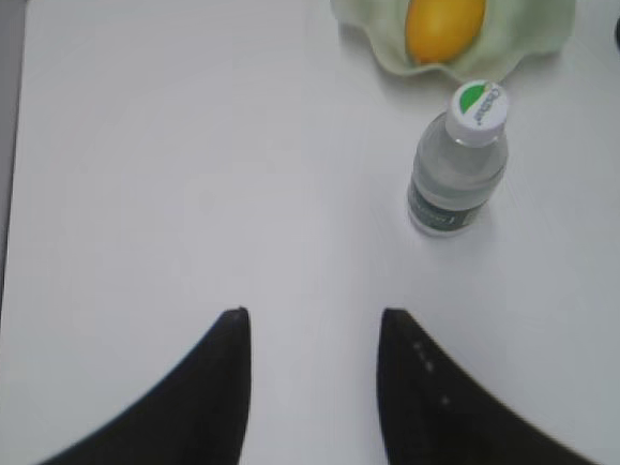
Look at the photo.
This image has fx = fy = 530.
- Give a pixel on the bottle, and its distance along the optical axis in mm.
- column 457, row 162, 326 millimeters
- Camera distance of the surface at column 425, row 211?
- 393 millimeters
